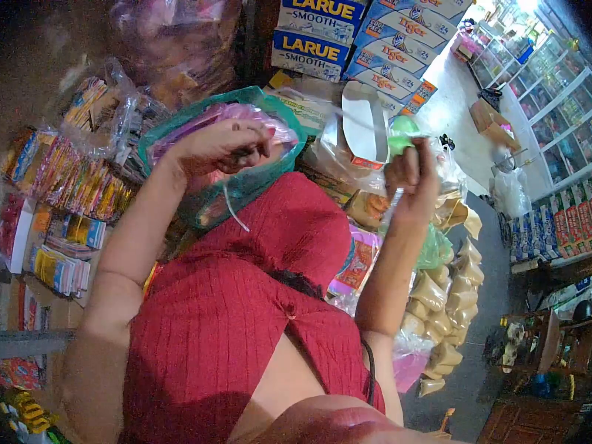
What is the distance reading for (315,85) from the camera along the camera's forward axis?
64.3 centimetres

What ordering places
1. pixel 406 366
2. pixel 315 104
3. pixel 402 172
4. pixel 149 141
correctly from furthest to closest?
pixel 406 366 > pixel 315 104 > pixel 149 141 > pixel 402 172

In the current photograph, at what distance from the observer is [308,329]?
0.672 ft

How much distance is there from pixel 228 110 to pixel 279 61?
1.253 ft

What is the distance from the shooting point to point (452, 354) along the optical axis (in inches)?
29.87

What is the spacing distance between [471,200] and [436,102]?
3.273 feet

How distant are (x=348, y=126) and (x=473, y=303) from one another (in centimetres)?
92.7

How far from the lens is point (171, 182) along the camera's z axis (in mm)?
252

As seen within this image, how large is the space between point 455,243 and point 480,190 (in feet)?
2.941

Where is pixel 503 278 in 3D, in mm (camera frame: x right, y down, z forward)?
(1482, 382, 1072)

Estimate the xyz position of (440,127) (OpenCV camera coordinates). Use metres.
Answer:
(1.247, -0.825, 1.565)

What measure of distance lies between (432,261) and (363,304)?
66.4 cm

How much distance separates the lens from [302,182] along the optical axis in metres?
0.543

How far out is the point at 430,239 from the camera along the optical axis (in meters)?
0.830

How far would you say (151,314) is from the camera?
0.535 ft

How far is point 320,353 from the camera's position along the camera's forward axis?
185 millimetres

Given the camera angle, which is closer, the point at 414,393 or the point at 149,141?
the point at 149,141

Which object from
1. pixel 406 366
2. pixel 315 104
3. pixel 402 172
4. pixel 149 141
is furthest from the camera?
pixel 406 366

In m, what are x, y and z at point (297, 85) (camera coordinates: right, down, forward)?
(0.006, -0.434, 0.634)

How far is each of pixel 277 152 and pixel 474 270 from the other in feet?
3.616

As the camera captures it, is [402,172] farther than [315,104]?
No

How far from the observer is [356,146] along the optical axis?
1.810 feet
